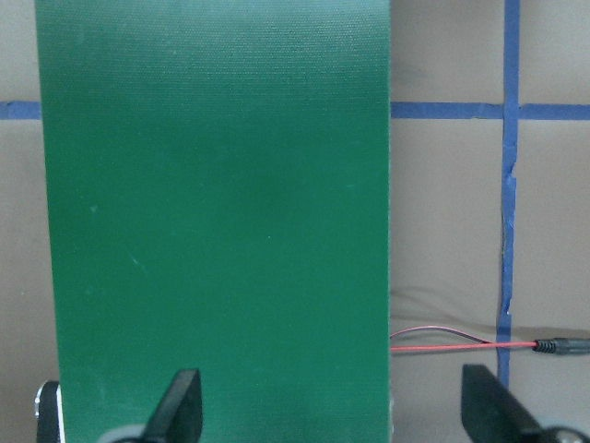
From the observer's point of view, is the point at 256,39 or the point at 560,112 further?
the point at 560,112

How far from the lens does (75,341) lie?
187 mm

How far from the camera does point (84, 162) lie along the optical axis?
18.1cm

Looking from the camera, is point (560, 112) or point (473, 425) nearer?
point (473, 425)

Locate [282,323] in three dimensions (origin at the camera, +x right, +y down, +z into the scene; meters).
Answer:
(-0.007, 0.046, 0.195)

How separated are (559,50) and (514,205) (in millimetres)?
101

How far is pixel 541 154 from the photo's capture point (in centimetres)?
27.3

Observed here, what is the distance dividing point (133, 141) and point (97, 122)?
1.6cm

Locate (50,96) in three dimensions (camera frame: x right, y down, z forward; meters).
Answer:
(-0.102, -0.052, 0.177)

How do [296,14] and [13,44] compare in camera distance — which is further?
[13,44]

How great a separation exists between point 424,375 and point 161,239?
0.636ft

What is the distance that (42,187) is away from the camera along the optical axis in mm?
252

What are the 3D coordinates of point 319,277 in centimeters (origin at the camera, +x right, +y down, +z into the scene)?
(1.0, 2.5, 19.4)

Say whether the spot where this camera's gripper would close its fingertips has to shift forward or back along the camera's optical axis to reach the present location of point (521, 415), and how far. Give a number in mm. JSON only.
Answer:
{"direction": "back", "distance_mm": 49}

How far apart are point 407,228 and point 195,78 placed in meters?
0.158

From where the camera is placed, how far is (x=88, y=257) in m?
0.184

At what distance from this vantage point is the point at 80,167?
0.181m

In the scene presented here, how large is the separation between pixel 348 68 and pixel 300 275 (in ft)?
0.307

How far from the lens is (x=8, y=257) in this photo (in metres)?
0.254

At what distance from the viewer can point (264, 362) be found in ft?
0.645

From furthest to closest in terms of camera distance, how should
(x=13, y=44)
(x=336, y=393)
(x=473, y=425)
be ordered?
(x=13, y=44), (x=336, y=393), (x=473, y=425)

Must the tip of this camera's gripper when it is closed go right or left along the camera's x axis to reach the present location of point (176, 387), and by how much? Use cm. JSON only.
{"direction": "left", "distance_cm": 4.9}

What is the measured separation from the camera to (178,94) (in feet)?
0.598

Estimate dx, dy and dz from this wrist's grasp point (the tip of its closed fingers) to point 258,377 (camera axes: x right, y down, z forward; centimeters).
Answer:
(-2.9, 1.4, 3.7)

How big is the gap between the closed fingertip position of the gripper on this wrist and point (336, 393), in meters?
0.046

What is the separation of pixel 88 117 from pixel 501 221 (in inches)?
9.58

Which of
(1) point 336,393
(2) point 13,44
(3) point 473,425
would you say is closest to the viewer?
(3) point 473,425
